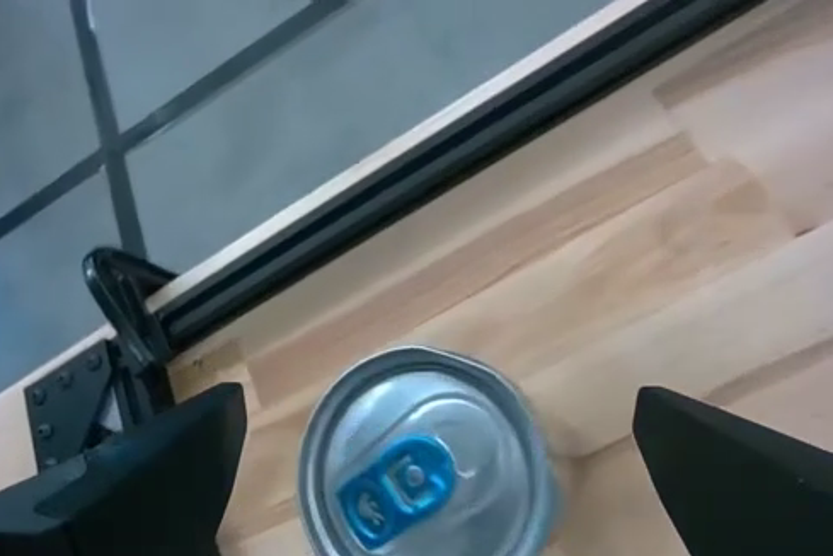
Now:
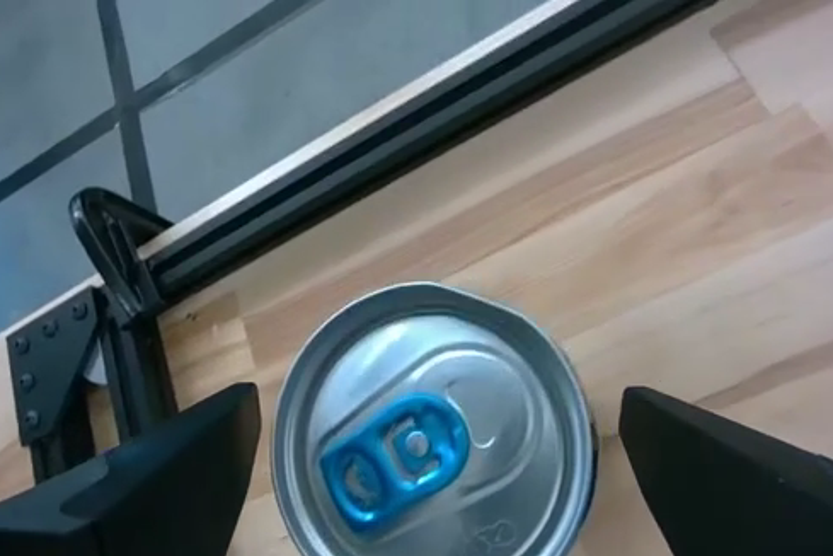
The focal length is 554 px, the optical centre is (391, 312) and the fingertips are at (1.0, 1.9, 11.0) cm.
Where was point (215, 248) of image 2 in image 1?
[218, 299]
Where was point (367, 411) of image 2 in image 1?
[372, 451]
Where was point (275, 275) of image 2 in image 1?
[274, 322]
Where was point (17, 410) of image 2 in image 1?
[37, 458]
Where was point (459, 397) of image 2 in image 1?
[445, 437]
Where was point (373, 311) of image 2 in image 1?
[374, 369]
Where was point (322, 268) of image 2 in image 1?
[318, 314]
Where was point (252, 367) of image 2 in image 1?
[258, 407]
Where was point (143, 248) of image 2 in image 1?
[150, 300]
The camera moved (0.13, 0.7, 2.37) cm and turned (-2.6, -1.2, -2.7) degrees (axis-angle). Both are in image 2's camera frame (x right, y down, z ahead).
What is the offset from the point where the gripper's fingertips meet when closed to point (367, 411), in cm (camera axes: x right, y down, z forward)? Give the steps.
Same point in image 1: (372, 451)
Lens distortion: small
Without the rotation = (372, 451) rotated by (2.6, 1.2, 2.7) degrees = (378, 424)
Disparity in y = 424 - 411 = 13 px
Pixels from centre = 424 - 312 = 112 px
Depth = (focal length × move down - pixels from centre × move ahead) / disparity = (554 × 0.7 - 112 × 2.37) / 13 = (387.8 - 265.44) / 13 = 122.36 / 13 = 9.4 cm
Right of the camera = (x - centre x) × depth / focal length = (367 - 391) × 9.4 / 554 = -0.4 cm
Down from the camera = (y - centre y) × depth / focal length = (411 - 312) × 9.4 / 554 = 1.7 cm
Offset = (right, down, depth) - fingertips = (-0.4, 1.7, 9.4) - (1.0, 1.9, 11.0) = (-1.4, -0.2, -1.6) cm
Between the fingers? yes
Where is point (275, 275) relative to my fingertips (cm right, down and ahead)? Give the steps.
Same point in image 1: (274, 322)
Lens distortion: small
Without the rotation = (274, 322) rotated by (2.6, 1.2, 2.7) degrees = (286, 292)
Disparity in y = 292 - 275 = 17 px
Pixels from centre = 292 - 312 = -20 px
Depth = (focal length × move down - pixels from centre × move ahead) / disparity = (554 × 0.7 - (-20) × 2.37) / 17 = (387.8 - (-47.4)) / 17 = 435.2 / 17 = 25.6 cm
Right of the camera = (x - centre x) × depth / focal length = (275 - 391) × 25.6 / 554 = -5.4 cm
Down from the camera = (y - centre y) × depth / focal length = (275 - 312) × 25.6 / 554 = -1.7 cm
Offset = (right, down, depth) - fingertips = (-5.4, -1.7, 25.6) - (1.0, 1.9, 11.0) = (-6.4, -3.6, 14.6) cm
Between the fingers? no
